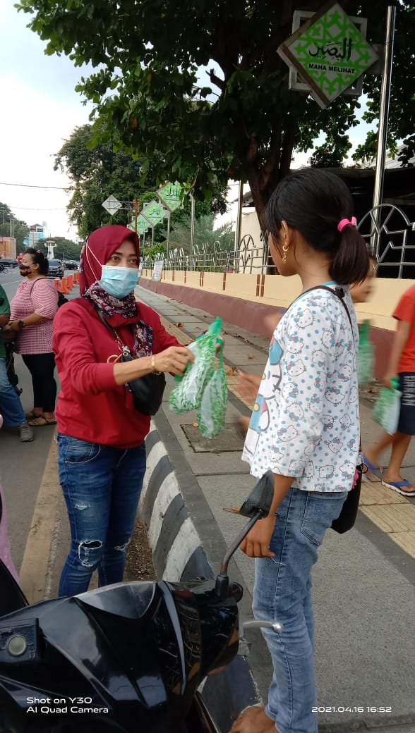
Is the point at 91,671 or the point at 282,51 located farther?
the point at 282,51

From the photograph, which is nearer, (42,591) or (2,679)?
(2,679)

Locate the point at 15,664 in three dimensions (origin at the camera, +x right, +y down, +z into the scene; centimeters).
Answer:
(-33, 51, 94)

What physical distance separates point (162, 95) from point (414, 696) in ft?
24.0

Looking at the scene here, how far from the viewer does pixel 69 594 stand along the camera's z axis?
2.22 meters

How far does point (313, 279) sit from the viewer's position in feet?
4.98

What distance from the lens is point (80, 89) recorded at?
8.18 metres

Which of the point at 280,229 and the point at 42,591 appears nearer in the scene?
the point at 280,229

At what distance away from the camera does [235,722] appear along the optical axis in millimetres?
1814

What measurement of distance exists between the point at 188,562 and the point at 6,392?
121 inches

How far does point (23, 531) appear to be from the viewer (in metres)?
3.51

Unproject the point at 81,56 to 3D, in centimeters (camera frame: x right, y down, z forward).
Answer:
(-161, -397, 698)

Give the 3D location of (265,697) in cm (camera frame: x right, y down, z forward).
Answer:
(20, 116, 191)

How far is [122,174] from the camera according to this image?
44.2 meters

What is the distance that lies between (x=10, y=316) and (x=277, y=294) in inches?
212

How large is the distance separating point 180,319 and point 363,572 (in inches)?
402

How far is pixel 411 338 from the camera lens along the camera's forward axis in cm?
339

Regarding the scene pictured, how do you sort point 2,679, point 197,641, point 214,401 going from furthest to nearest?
point 214,401 > point 197,641 > point 2,679

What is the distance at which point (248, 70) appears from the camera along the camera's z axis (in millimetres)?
6609

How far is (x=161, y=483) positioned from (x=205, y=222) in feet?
113

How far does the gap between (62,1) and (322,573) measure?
6.89 meters

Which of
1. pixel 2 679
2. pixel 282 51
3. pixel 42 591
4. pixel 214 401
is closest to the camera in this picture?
pixel 2 679

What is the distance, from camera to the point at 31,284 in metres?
5.49
